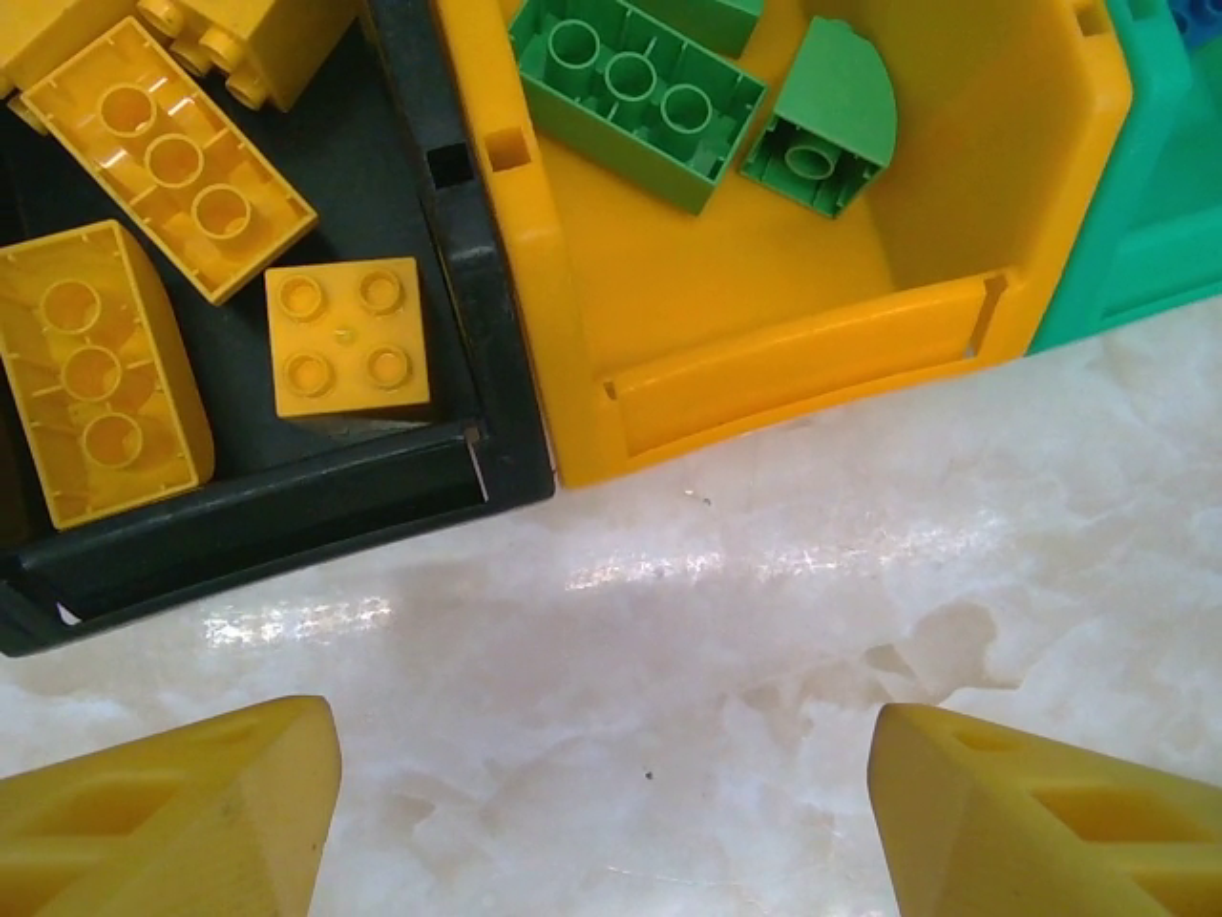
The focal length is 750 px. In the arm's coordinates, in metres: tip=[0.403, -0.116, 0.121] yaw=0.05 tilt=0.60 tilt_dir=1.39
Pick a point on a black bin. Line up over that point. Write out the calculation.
Black bin: at (231, 516)
Where the gripper would land: (542, 644)
Error right in the image ≈ -0.067 m
Error up in the image ≈ 0.030 m
Image right, in the arm's axes = (cos(yaw), sin(yaw)) = (cos(0.05), sin(0.05)) = (0.999, 0.050)
Image up, in the arm's axes = (-sin(yaw), cos(yaw)) = (-0.050, 0.999)
Move = error right · image right + error up · image up = -0.067 · (0.999, 0.050) + 0.030 · (-0.050, 0.999) = (-0.068, 0.027) m
New position = tip + move = (0.403, -0.116) + (-0.068, 0.027) = (0.335, -0.089) m
Length of the move = √((-0.068)² + 0.027²) = 0.073 m
Lined up to begin with (within 0.02 m)? 0.073 ≥ 0.02, so no
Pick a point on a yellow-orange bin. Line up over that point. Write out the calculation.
Yellow-orange bin: at (764, 363)
Where the gripper would land: (542, 644)
Error right in the image ≈ 0.044 m
Error up in the image ≈ 0.065 m
Image right, in the arm's axes = (cos(yaw), sin(yaw)) = (cos(0.05), sin(0.05)) = (0.999, 0.050)
Image up, in the arm's axes = (-sin(yaw), cos(yaw)) = (-0.050, 0.999)
Move = error right · image right + error up · image up = 0.044 · (0.999, 0.050) + 0.065 · (-0.050, 0.999) = (0.041, 0.067) m
New position = tip + move = (0.403, -0.116) + (0.041, 0.067) = (0.444, -0.049) m
Length of the move = √(0.041² + 0.067²) = 0.079 m
Lined up to begin with (within 0.02 m)? 0.079 ≥ 0.02, so no
